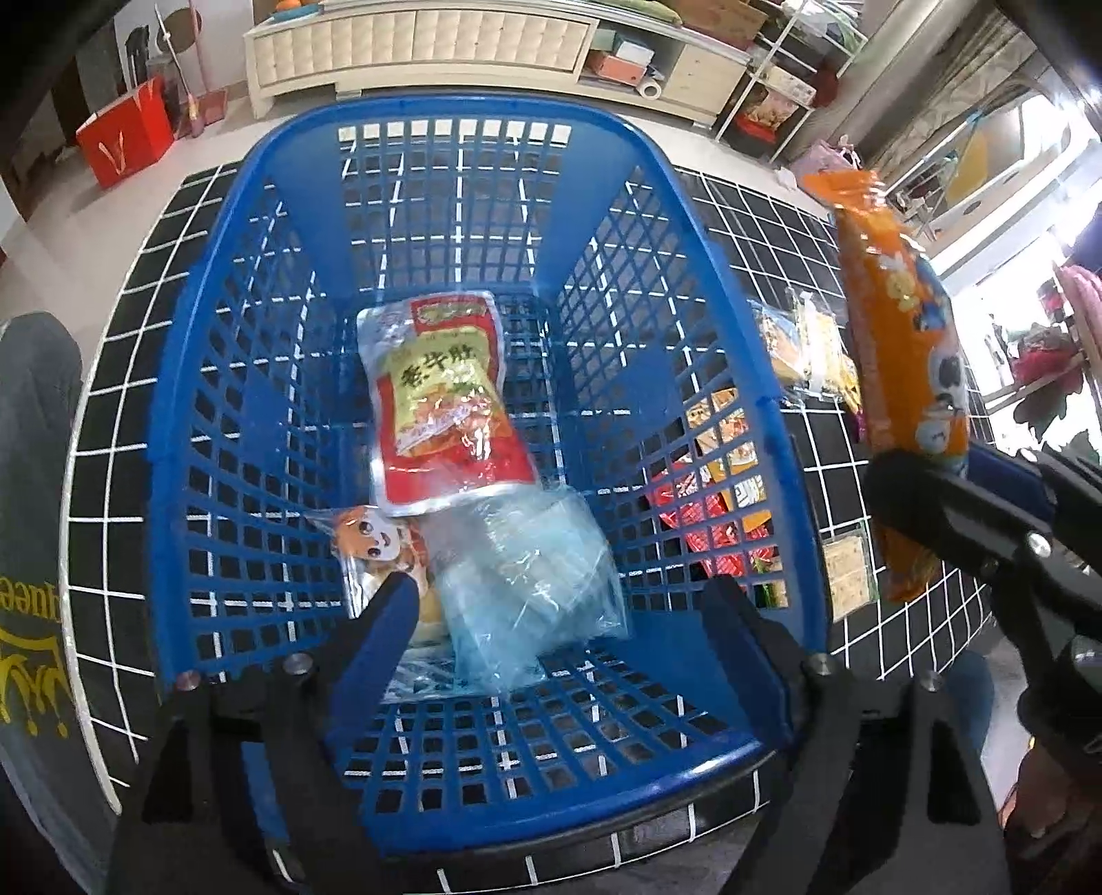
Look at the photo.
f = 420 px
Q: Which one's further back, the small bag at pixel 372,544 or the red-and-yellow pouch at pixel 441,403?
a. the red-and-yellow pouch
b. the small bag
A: a
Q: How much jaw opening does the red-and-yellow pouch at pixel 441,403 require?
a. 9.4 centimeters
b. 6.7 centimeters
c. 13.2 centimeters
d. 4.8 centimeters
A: b
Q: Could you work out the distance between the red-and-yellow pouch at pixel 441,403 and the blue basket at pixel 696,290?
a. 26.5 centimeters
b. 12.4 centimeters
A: b
